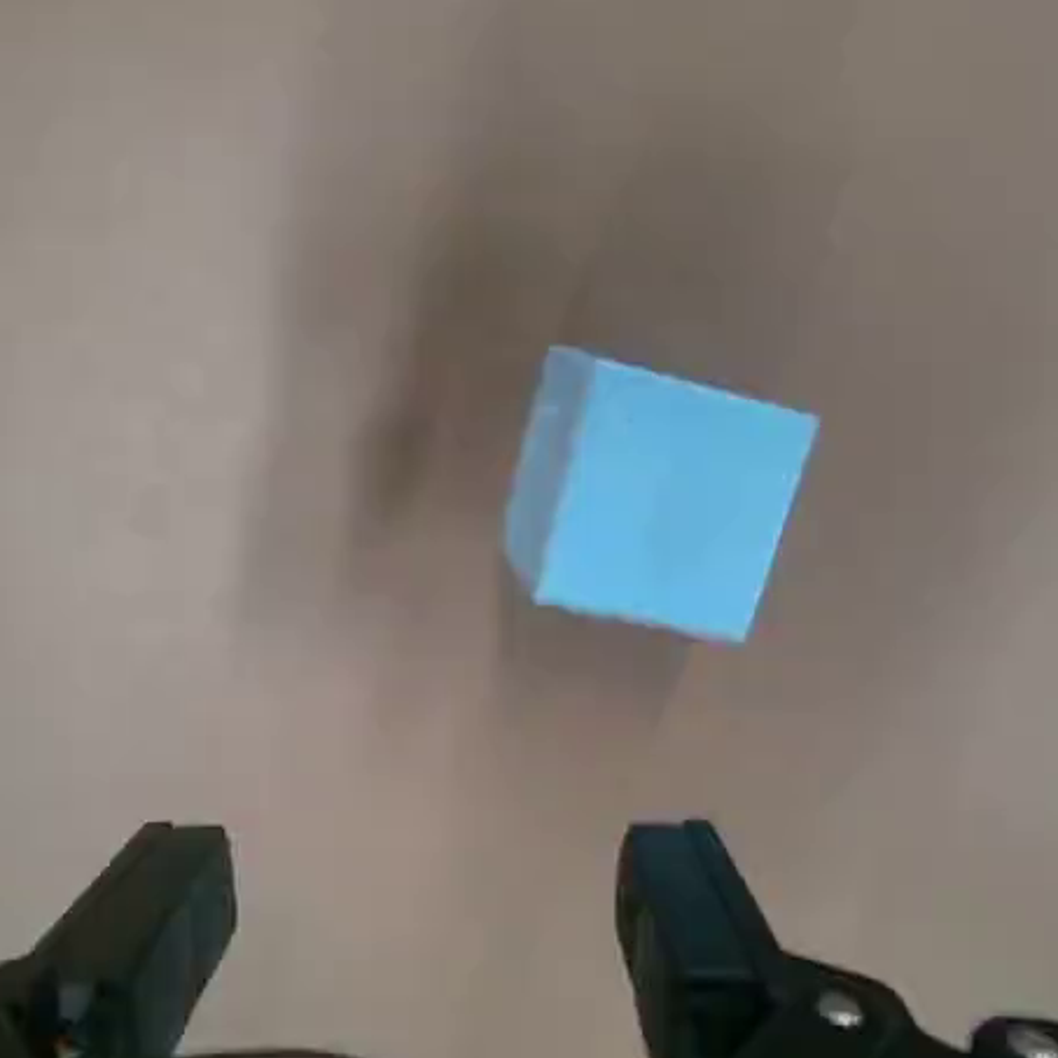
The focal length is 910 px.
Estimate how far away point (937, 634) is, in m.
0.310
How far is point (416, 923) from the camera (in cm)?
31.3
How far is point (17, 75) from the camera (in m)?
0.225
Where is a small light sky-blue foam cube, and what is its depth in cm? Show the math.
Location: (659, 491)
Edge pixels: (619, 619), (685, 378)
Size in pixels = √((685 − 619)² + (619 − 378)²) = 250 px
Actual size ≈ 6.1 cm
Distance = focal length × actual size / size in pixels = 910 × 6.1 / 250 = 22.2 cm
